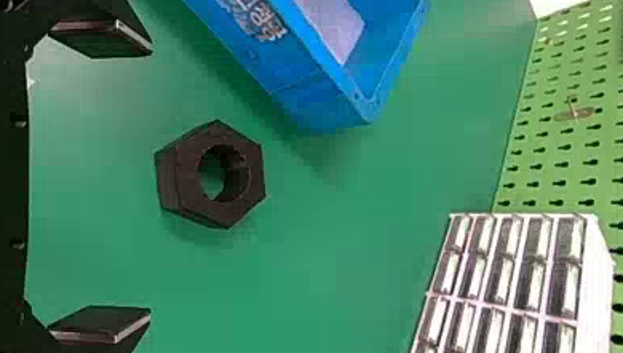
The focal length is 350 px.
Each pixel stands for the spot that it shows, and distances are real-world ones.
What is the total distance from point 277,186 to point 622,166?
0.688 metres

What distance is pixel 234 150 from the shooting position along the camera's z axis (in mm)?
320

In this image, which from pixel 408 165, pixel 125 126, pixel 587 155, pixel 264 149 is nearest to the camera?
pixel 125 126

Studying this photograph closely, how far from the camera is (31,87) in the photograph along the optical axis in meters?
0.261

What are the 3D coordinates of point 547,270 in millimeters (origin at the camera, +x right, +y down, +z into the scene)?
(339, 136, 482)

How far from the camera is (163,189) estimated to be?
0.302 metres

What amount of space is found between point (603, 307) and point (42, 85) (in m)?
0.729

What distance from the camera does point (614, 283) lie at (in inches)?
21.47

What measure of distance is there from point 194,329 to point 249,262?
0.272 feet

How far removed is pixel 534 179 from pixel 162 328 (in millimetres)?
786

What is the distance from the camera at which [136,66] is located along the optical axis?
1.020 feet

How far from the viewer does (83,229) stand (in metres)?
0.274

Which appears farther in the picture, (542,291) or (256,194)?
(542,291)

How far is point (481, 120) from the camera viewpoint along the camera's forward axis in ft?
2.567

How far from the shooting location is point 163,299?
0.309 meters

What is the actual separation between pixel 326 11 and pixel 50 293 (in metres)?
0.428

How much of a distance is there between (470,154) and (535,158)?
18.8 cm

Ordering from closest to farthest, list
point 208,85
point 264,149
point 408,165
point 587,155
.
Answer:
point 208,85 → point 264,149 → point 408,165 → point 587,155

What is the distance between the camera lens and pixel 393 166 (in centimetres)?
55.4

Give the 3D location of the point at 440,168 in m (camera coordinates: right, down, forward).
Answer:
(0.243, -0.015, 0.647)

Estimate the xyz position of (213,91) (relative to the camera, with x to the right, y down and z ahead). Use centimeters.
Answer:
(-10.1, -8.7, 35.8)

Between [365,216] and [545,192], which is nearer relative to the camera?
[365,216]

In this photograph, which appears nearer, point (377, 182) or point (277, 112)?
point (277, 112)
